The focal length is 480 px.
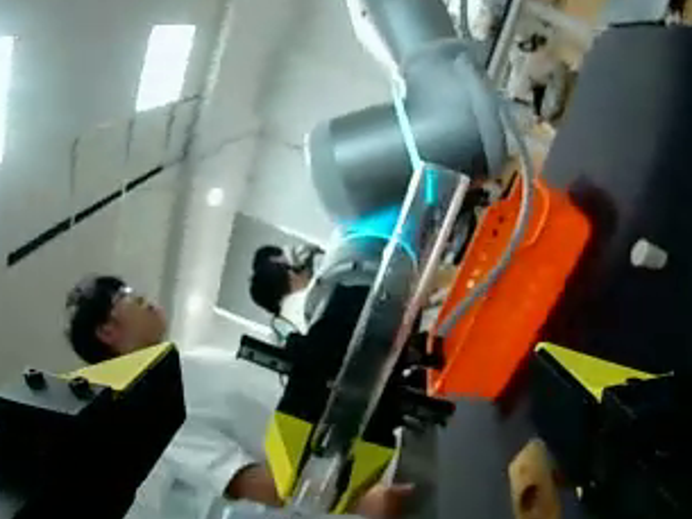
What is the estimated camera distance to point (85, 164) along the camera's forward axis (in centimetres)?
254.3

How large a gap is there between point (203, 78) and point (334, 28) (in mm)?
1847

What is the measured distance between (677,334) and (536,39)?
10.632ft

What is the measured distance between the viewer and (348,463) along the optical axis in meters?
0.213

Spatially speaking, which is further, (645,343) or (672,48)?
(672,48)

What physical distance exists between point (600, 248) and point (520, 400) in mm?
199

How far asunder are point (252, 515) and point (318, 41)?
520.0cm

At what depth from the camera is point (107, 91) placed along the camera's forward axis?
8.152 feet

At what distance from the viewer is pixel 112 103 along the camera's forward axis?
8.450 ft

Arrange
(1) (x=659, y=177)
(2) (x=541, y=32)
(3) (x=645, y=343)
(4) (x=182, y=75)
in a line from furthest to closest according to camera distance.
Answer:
1. (4) (x=182, y=75)
2. (2) (x=541, y=32)
3. (1) (x=659, y=177)
4. (3) (x=645, y=343)

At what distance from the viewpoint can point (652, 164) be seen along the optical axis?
1.280ft

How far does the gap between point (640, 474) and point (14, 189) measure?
101.64 inches

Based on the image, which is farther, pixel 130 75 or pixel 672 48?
pixel 130 75

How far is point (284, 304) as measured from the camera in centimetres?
190.9

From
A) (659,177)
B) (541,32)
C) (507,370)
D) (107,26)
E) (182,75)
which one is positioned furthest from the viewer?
(182,75)

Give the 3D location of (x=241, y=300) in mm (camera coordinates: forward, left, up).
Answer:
(6300, 1372, -565)

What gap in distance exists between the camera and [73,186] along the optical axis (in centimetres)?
251.2

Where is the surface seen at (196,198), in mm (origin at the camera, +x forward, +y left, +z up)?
(4385, 1415, 549)

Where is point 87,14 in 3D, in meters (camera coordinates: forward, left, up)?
(1.975, 1.348, 1.194)

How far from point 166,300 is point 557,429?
490.0cm

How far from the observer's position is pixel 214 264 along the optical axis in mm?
5810

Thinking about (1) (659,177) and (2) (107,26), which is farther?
(2) (107,26)

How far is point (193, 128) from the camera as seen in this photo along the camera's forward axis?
388.1 cm
